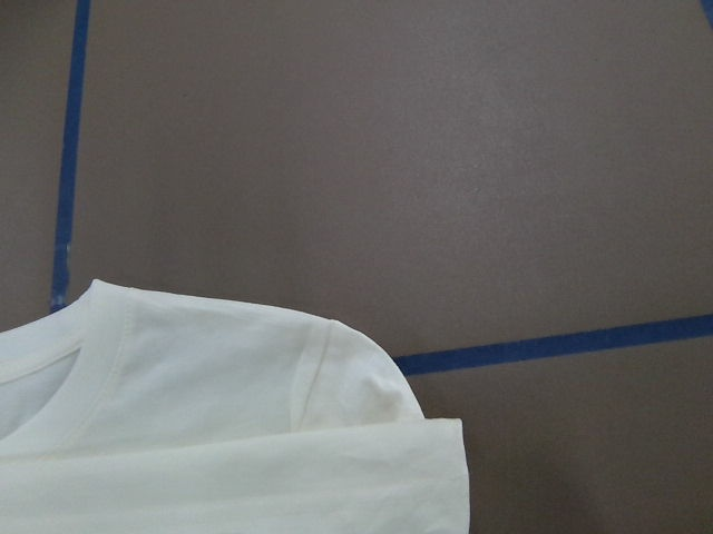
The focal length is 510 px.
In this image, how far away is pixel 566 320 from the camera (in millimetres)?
253

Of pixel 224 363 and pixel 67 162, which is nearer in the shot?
pixel 224 363

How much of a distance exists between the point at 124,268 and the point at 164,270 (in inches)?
0.94

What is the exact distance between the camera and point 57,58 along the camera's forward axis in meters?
0.347

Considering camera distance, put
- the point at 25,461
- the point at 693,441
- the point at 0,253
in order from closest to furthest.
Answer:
the point at 693,441, the point at 25,461, the point at 0,253

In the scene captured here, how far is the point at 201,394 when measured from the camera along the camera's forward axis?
25.8 centimetres

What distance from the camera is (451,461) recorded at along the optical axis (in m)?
0.230

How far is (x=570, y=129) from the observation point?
0.948 feet

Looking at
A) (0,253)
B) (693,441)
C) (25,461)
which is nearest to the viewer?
(693,441)

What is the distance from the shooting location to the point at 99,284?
284 millimetres

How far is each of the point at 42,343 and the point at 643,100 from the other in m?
0.358

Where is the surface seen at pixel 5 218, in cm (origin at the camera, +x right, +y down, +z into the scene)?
(-21.1, -2.8, 30.7)

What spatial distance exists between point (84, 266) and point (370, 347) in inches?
6.69

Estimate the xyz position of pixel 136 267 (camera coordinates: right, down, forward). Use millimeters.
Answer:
(-123, 1, 287)

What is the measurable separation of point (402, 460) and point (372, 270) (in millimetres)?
95

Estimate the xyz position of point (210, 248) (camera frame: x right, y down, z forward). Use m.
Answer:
(-0.082, -0.009, 0.287)

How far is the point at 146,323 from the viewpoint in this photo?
0.274m

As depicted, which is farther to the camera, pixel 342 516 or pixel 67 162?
pixel 67 162

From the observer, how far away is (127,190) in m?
0.305

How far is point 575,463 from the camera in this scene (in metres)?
0.232

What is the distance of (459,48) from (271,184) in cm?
14.3

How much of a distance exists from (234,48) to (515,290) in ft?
0.764

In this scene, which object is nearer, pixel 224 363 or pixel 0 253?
pixel 224 363
